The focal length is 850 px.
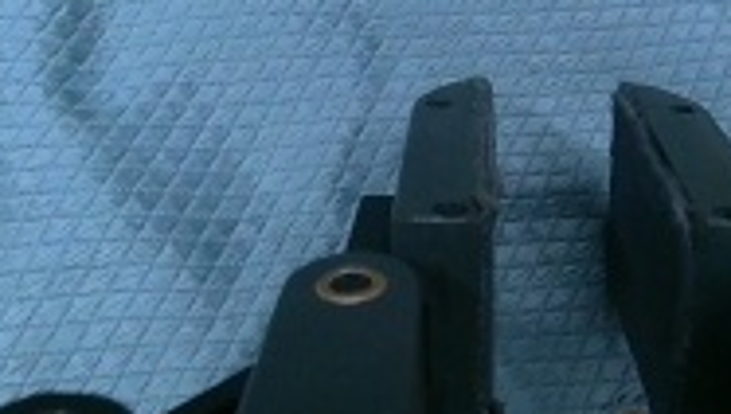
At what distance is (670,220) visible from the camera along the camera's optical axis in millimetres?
74

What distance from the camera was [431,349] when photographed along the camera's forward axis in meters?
0.074

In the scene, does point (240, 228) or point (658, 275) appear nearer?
point (658, 275)

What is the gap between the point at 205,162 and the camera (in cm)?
10.2

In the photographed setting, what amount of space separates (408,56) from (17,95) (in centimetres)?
4.6

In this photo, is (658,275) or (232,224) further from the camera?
(232,224)

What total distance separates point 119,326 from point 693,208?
0.206 feet

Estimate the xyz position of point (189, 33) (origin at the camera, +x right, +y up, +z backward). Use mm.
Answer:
(-21, 21, -106)

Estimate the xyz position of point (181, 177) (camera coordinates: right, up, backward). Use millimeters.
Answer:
(-21, 4, -102)

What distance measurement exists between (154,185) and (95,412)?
0.040 m

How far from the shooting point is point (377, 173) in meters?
0.101

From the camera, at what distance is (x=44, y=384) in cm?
9.8

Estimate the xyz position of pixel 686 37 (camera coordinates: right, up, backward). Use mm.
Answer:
(40, 21, -100)

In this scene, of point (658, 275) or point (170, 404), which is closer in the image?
point (658, 275)

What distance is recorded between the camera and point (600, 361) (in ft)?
0.296

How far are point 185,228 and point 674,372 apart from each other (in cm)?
5.6

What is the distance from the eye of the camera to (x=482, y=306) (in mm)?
74

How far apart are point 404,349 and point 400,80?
4.7cm

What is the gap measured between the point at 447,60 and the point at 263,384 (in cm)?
5.4

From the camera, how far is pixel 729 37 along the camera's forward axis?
4.24 inches

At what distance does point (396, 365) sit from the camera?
2.49 inches
